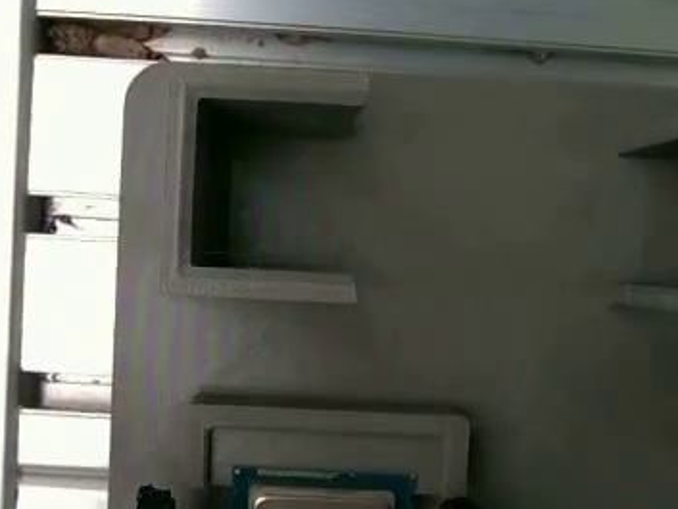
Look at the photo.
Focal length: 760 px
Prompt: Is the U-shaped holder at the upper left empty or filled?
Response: Empty

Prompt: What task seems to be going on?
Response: The robot seems to be picking up or placing a computer processor at a grey fixture.

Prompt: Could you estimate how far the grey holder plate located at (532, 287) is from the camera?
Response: 17.1 centimeters.

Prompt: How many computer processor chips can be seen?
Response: One

